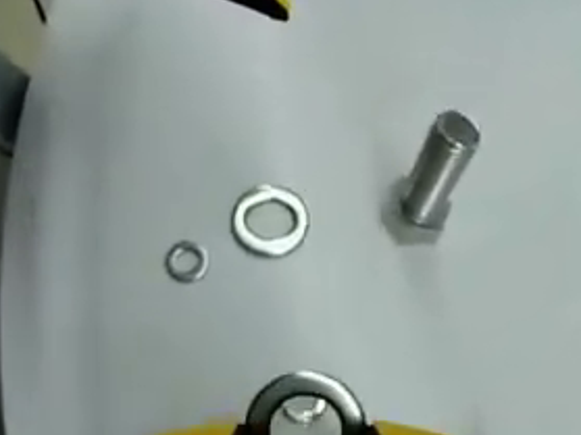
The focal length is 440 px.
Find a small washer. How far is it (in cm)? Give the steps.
Pixel: (263, 194)
Edges: (232, 221), (307, 221)
Size in pixels = 307 - 232 = 75 px
Real size ≈ 3.5 cm
Depth = focal length · real size / size in pixels = 440 · 3.5 / 75 = 20.5 cm
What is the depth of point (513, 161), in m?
0.227
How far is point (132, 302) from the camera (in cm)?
18.6
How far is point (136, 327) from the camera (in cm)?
18.1
